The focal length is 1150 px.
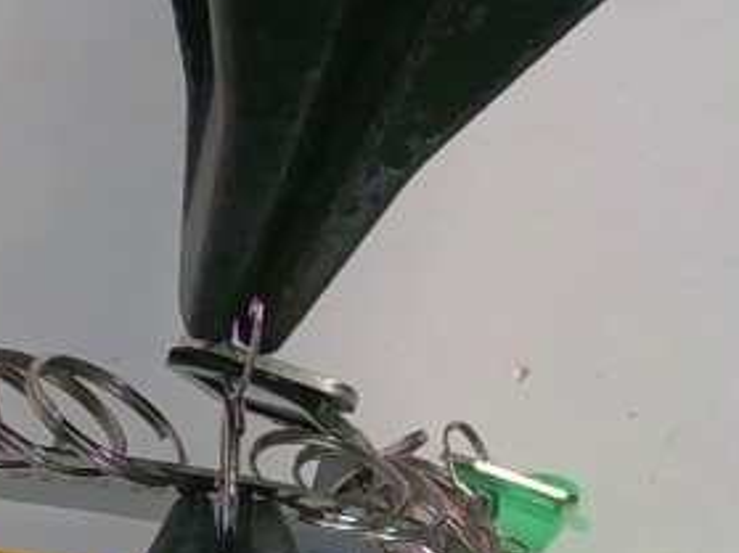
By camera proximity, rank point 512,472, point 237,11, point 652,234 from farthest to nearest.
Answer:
1. point 652,234
2. point 512,472
3. point 237,11

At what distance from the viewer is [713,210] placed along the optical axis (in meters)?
0.297

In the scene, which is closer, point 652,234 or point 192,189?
point 192,189

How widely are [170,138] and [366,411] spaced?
0.345 feet

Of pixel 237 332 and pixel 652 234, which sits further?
pixel 652 234

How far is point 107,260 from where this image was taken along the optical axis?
1.044 ft

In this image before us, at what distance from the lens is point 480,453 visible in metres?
0.273

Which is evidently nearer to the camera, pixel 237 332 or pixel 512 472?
pixel 237 332

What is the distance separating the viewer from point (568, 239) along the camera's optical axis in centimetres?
29.9

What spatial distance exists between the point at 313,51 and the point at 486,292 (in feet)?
0.658

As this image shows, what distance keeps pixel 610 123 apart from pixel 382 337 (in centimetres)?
8.3

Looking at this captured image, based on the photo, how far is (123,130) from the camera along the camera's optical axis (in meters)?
0.338

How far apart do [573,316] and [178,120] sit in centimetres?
12.9

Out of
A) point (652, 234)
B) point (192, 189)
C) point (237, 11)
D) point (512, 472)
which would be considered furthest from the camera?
point (652, 234)

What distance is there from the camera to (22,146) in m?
0.342

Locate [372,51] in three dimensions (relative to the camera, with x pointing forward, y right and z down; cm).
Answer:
(10.2, 0.0, -1.9)

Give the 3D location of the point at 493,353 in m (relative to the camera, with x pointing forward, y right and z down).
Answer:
(0.288, 0.030, 0.019)

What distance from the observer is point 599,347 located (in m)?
0.284

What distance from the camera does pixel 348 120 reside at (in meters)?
0.108

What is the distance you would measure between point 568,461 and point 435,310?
0.051 metres

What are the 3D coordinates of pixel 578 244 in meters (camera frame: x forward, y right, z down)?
(0.298, 0.052, -0.007)

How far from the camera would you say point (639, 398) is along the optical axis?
27.7cm

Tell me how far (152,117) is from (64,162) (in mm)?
29
